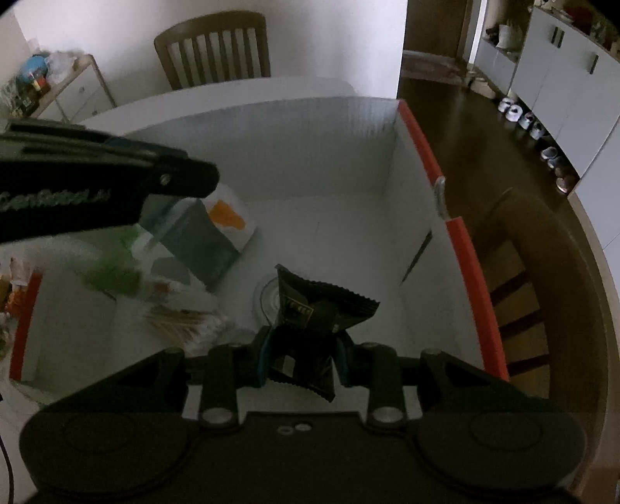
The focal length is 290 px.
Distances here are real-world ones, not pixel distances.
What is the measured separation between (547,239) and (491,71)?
256.3 cm

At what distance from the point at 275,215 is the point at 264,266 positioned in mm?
55

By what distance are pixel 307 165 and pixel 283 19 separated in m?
0.968

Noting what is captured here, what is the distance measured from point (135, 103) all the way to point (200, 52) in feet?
2.188

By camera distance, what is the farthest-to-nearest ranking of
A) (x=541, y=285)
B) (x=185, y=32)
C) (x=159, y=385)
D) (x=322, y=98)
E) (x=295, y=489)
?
(x=185, y=32) > (x=541, y=285) > (x=322, y=98) > (x=159, y=385) > (x=295, y=489)

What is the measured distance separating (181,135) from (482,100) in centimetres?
242.5

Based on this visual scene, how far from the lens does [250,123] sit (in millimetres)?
206

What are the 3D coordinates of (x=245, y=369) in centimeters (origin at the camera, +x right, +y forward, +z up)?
(-2.1, 9.6, -3.7)

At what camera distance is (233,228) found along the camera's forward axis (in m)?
0.236

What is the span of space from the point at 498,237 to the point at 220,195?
326mm

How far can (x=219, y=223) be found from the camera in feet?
0.740

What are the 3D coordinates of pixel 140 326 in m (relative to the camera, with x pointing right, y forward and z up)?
(-0.147, 0.227, -0.054)

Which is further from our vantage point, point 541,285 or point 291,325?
point 541,285

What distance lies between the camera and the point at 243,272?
0.813 ft

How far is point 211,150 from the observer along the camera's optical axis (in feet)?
0.735

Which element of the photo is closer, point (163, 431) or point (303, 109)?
point (163, 431)

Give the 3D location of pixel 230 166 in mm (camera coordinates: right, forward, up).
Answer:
(-66, 243, 89)

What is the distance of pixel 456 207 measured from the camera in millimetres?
1199

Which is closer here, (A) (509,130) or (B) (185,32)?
(B) (185,32)

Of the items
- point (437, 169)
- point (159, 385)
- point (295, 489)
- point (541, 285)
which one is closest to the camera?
point (295, 489)

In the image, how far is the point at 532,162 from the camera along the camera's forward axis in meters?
1.353

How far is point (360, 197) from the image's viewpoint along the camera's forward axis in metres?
0.277

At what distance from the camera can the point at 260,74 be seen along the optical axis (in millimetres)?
921
